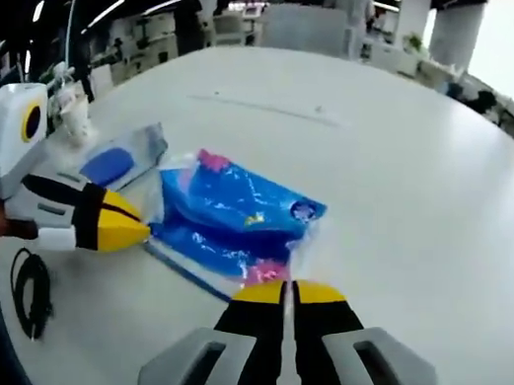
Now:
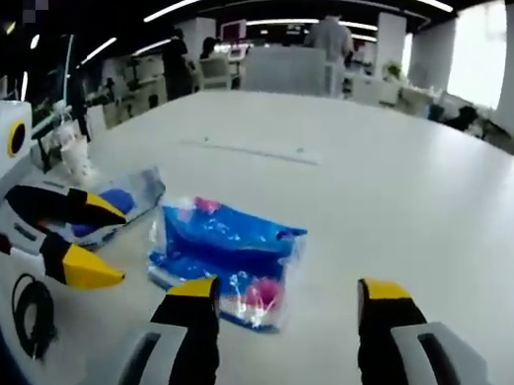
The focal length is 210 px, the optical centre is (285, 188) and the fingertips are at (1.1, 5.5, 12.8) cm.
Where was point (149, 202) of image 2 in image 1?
[150, 161]
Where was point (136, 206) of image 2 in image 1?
[136, 166]
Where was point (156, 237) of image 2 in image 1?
[154, 203]
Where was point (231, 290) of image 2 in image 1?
[233, 271]
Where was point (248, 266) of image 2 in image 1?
[254, 243]
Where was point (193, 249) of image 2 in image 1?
[192, 222]
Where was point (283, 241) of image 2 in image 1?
[297, 219]
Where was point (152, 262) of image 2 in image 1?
[150, 230]
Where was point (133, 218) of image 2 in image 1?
[132, 179]
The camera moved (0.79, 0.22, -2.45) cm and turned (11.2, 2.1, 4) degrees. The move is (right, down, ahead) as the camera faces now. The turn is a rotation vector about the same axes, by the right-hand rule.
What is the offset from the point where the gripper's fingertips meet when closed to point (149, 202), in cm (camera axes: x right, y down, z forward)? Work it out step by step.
Match in image 1: (150, 161)
Lens distortion: too large to triangulate
Estimated depth ≈ 22.6 cm
Right of the camera ≈ -17.3 cm
Down from the camera ≈ 1.8 cm
Offset = (right, down, depth) − fingertips = (-17.3, 1.8, 22.6) − (1.1, 5.5, 12.8) = (-18.4, -3.7, 9.8) cm
Would closing now pinch that exact spot? no
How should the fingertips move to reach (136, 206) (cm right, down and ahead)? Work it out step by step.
Match in image 1: (136, 166)
Lens distortion: too large to triangulate
Estimated depth ≈ 21.9 cm
Right of the camera ≈ -19.1 cm
Down from the camera ≈ 2.3 cm
Offset = (right, down, depth) − fingertips = (-19.1, 2.3, 21.9) − (1.1, 5.5, 12.8) = (-20.2, -3.2, 9.1) cm
Would closing now pinch that exact spot? no
